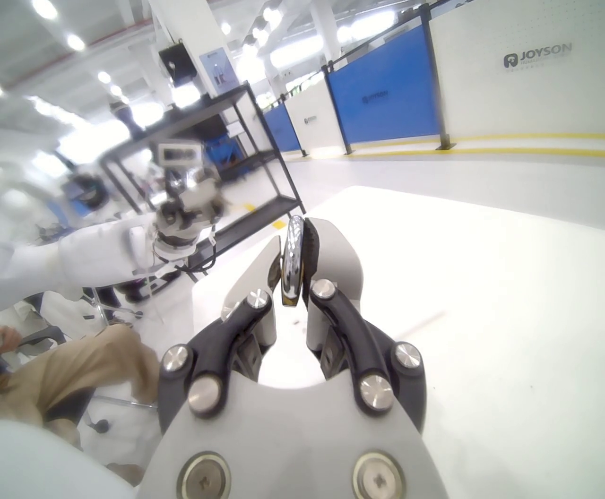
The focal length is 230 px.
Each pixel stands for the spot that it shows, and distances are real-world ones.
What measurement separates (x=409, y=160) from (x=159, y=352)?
2.62m

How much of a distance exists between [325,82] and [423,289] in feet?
10.87

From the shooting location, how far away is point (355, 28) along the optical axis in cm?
368.0

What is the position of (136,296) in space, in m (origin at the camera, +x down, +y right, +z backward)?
(0.496, -1.472, -2.058)

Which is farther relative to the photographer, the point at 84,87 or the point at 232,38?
the point at 232,38

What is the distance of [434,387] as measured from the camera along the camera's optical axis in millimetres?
229

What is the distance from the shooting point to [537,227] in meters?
0.32

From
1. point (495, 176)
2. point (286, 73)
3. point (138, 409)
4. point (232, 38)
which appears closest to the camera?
point (138, 409)

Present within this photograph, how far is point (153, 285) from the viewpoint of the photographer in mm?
2168

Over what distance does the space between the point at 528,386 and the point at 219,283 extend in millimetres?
589

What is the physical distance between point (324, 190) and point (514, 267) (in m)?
2.41

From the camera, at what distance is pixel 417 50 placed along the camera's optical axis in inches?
71.89

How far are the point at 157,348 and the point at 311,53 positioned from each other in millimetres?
5467

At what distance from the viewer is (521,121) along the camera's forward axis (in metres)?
1.53

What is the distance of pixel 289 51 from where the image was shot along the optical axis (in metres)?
4.35

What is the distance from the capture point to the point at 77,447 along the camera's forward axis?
21.17 inches

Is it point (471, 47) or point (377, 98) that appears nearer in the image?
point (471, 47)

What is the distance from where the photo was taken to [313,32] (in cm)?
406.8

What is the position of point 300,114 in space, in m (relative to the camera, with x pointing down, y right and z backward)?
(-2.069, 0.067, -3.619)

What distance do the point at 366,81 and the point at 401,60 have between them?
1.624ft

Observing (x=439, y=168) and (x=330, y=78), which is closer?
(x=439, y=168)

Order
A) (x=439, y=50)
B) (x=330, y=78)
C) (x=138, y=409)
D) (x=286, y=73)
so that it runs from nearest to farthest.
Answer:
(x=138, y=409)
(x=439, y=50)
(x=330, y=78)
(x=286, y=73)

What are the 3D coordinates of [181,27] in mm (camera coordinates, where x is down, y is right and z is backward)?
(-1510, -805, -1487)
